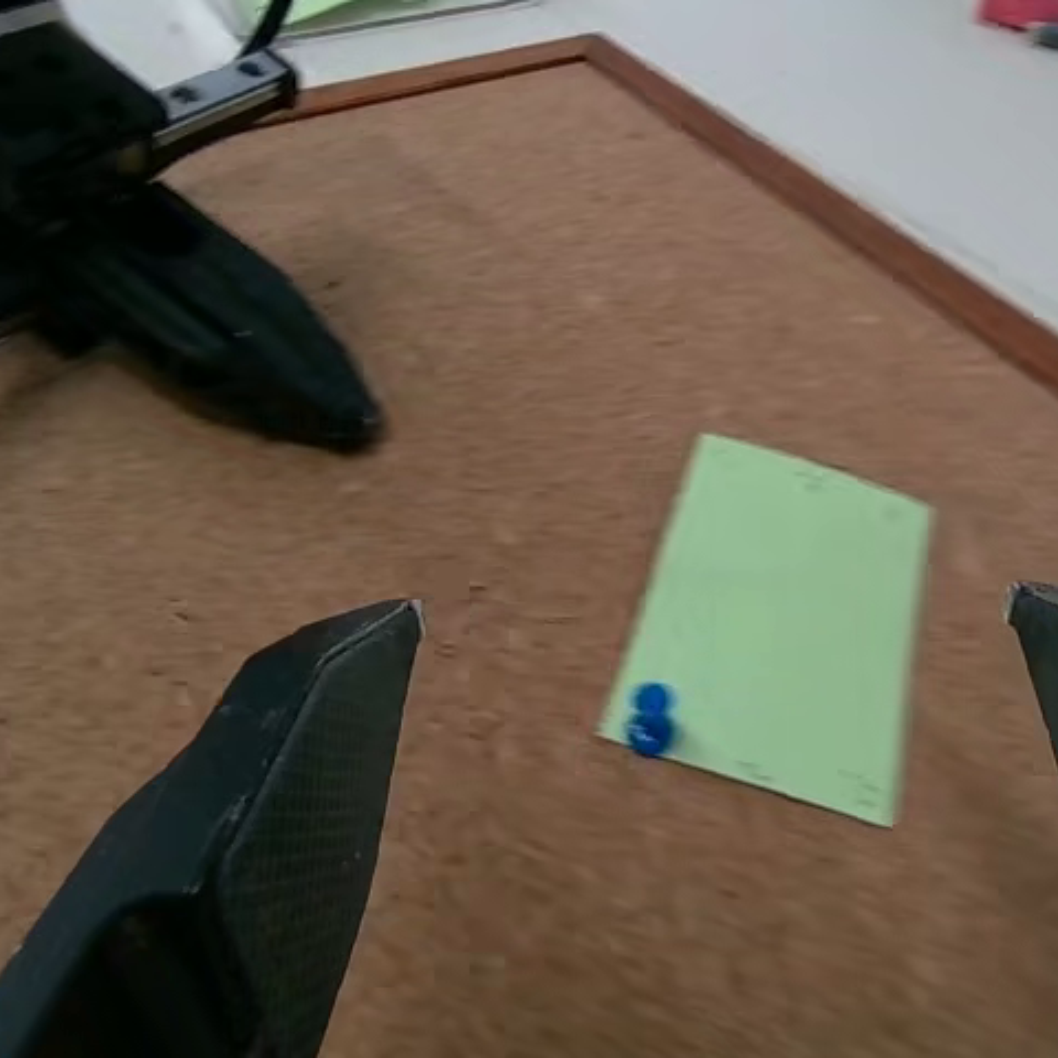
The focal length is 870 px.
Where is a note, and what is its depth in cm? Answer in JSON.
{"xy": [801, 618], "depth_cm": 16.4}
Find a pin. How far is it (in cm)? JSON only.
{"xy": [649, 721], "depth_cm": 14.3}
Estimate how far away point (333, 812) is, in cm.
7.7
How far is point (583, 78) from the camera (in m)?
0.324
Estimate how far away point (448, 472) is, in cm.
18.6
